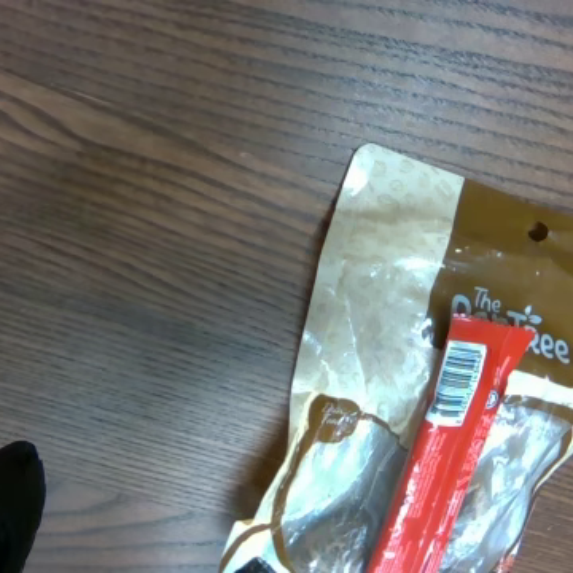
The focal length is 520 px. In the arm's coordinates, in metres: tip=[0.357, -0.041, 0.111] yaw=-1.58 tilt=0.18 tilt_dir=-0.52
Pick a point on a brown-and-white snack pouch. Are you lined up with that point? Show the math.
Brown-and-white snack pouch: at (441, 247)
Going straight down, the gripper lands at: (280, 283)
Error right in the image ≈ 0.062 m
Error up in the image ≈ 0.018 m
Image right, in the arm's axes = (cos(yaw), sin(yaw)) = (cos(-1.58), sin(-1.58)) = (-0.009, -1.000)
Image up, in the arm's axes = (-sin(yaw), cos(yaw)) = (1.000, -0.009)
Move = error right · image right + error up · image up = 0.062 · (-0.009, -1.000) + 0.018 · (1.000, -0.009) = (0.017, -0.062) m
Goal = tip + move = (0.357, -0.041) + (0.017, -0.062) = (0.374, -0.103) m
Length of the move = √(0.017² + (-0.062)²) = 0.064 m
Lined up (within 0.02 m)? 0.064 ≥ 0.02, so no
